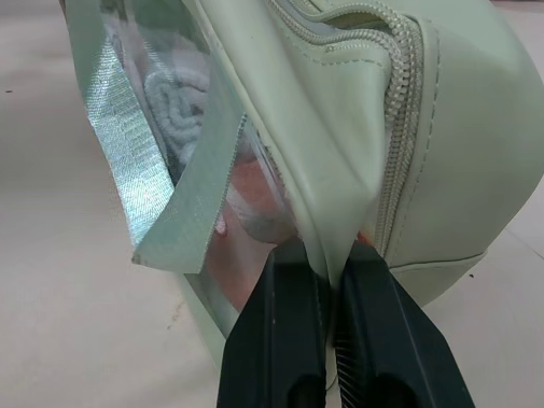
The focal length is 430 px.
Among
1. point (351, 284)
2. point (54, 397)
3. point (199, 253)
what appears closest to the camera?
point (351, 284)

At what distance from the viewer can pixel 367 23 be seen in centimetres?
9.2

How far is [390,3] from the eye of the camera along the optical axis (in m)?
0.099

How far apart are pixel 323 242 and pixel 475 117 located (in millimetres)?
48

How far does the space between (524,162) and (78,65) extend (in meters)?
0.179

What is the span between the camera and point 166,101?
0.186m

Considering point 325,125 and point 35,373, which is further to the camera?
point 35,373

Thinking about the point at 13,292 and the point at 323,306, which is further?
the point at 13,292

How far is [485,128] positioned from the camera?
9.6 cm

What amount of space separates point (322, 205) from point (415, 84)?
0.111 feet

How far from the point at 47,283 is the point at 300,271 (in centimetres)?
17.3

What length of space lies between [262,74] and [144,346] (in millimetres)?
147

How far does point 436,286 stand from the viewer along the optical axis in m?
0.135

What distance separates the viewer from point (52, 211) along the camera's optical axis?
0.227 meters

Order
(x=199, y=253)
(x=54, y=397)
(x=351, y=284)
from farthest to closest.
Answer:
(x=54, y=397) > (x=199, y=253) > (x=351, y=284)

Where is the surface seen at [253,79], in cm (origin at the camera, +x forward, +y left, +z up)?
(8.3, 0.3, 2.4)

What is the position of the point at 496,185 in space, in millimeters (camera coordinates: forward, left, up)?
(107, -57, 5)

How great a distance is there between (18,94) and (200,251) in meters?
0.230

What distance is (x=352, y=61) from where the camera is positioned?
0.289ft

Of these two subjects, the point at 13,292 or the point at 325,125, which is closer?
the point at 325,125

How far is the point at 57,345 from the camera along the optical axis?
0.607ft

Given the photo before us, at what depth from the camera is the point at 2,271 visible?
20.4 cm

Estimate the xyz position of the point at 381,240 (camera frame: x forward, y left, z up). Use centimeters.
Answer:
(10.8, -2.8, -0.9)
